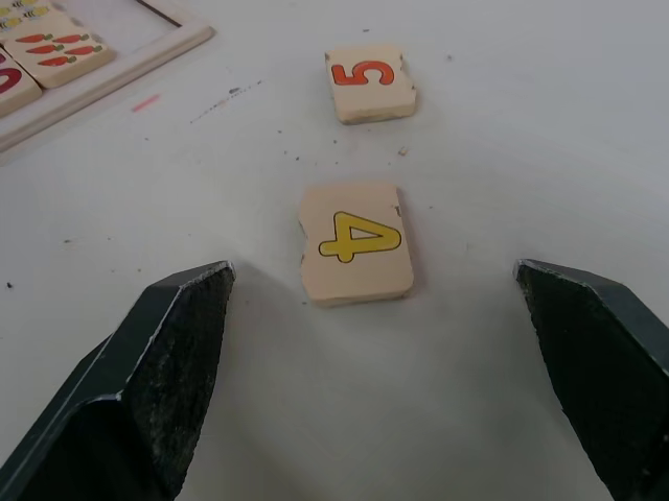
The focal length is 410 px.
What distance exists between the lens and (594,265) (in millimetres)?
103

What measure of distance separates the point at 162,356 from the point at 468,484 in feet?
0.204

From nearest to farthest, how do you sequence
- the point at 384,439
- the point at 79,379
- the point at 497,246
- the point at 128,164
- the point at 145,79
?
the point at 79,379
the point at 384,439
the point at 497,246
the point at 128,164
the point at 145,79

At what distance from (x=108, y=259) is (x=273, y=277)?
0.151ft

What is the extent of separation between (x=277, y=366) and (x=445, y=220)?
0.194 ft

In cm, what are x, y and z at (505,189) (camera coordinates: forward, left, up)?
(11.7, -5.0, 1.7)

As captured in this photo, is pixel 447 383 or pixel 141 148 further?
pixel 141 148

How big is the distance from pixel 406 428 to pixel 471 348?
24 mm

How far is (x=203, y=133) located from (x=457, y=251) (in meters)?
0.089

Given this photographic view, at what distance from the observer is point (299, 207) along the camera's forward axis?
11.3cm

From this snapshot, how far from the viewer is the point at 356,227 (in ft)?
0.352

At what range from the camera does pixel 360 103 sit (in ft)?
0.436

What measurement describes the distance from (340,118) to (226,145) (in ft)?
0.124

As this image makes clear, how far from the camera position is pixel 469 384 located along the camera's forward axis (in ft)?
0.292

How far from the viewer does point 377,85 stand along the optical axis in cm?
13.7

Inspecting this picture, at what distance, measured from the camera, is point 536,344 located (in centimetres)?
9.3

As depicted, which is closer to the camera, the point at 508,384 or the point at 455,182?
the point at 508,384

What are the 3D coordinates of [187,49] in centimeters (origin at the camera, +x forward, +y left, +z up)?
(15.9, 5.7, 7.8)

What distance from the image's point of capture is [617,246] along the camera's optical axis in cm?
10.6

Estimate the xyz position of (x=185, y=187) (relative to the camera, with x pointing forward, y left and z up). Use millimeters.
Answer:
(123, 44, 19)

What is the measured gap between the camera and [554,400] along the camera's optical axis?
0.280 feet

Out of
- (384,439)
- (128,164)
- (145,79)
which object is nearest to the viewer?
(384,439)

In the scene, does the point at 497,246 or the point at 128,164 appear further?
the point at 128,164
